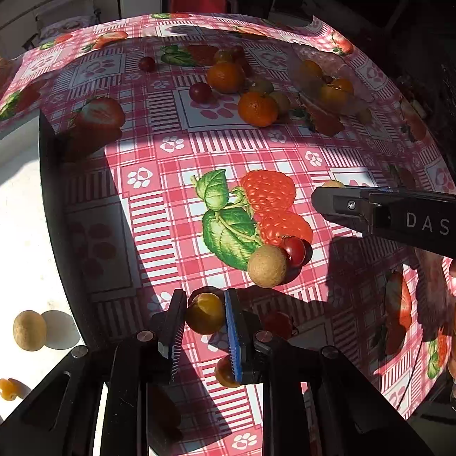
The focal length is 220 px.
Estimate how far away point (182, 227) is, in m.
0.15
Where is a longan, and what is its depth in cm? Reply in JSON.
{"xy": [29, 330], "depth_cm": 9.1}
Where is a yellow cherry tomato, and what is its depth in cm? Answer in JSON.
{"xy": [205, 313], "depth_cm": 10.8}
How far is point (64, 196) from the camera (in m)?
0.14
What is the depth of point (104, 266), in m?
0.13
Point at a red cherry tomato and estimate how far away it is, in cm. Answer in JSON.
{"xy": [295, 249], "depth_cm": 13.3}
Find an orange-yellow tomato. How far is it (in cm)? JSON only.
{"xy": [225, 372], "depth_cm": 10.9}
